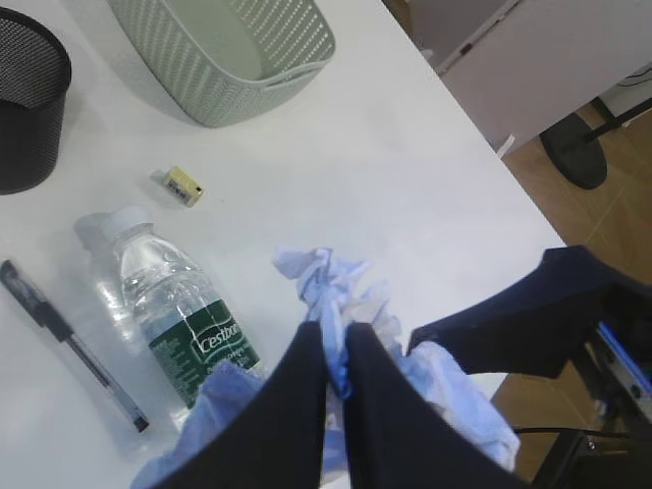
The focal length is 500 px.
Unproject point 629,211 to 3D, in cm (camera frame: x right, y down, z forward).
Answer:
(140.7, -7.5, 234.9)

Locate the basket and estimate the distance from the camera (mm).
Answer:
(223, 51), 531 mm

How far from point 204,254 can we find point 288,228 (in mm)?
91

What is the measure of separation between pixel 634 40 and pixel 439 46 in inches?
23.43

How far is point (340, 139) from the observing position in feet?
1.875

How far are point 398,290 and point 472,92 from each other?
1396 millimetres

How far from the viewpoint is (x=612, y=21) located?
140.9 centimetres

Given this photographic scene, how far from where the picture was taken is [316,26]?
503 mm

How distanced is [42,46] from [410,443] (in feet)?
1.182

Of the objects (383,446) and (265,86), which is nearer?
(383,446)

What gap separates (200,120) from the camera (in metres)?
0.475

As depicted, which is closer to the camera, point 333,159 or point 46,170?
point 46,170

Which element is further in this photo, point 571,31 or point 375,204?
point 571,31

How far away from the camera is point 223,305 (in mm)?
369

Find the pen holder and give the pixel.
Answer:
(30, 103)

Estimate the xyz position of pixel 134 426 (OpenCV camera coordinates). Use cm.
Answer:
(-13.3, 13.9, 35.3)

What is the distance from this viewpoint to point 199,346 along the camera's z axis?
341 mm

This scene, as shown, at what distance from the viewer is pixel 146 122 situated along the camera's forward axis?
0.454 m

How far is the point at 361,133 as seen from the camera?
59.3 cm
